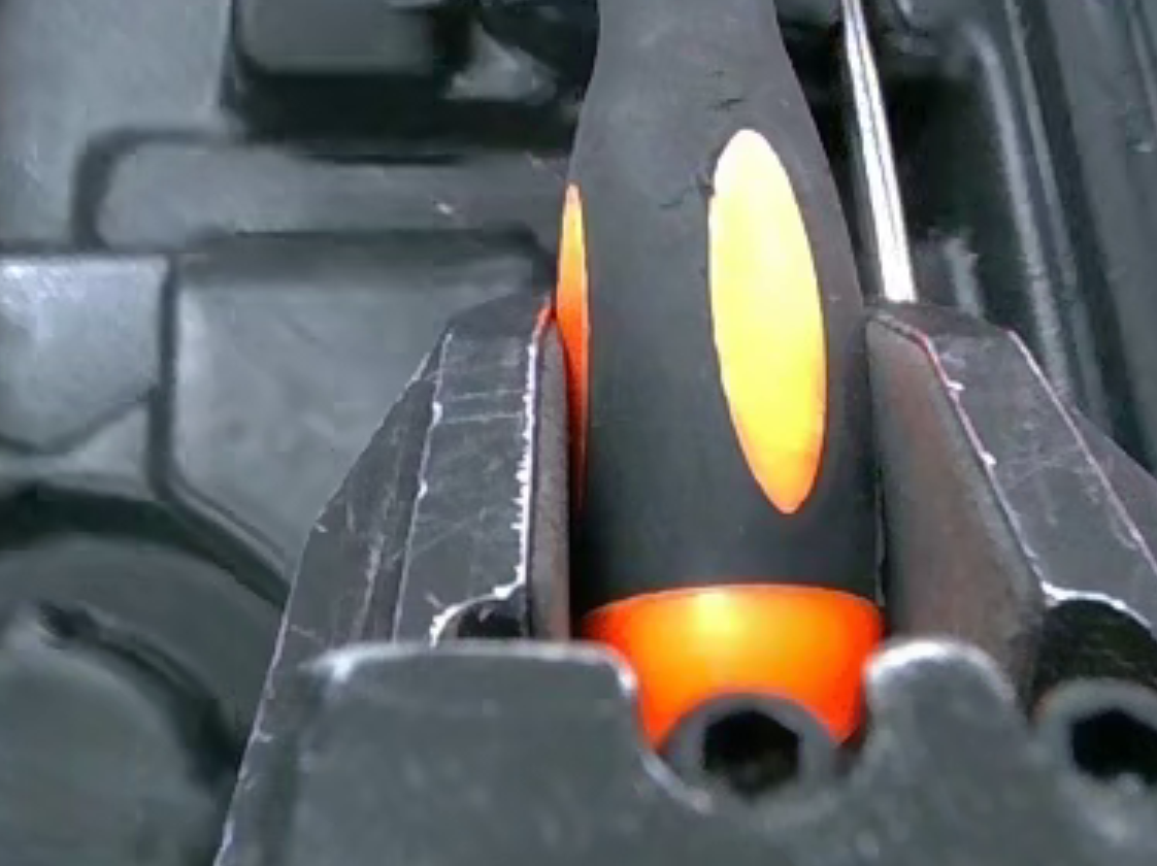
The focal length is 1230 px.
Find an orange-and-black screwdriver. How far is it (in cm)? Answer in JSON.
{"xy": [691, 26], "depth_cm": 9.9}
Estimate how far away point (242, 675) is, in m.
0.10
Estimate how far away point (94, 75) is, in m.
0.13
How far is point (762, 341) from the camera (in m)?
0.08
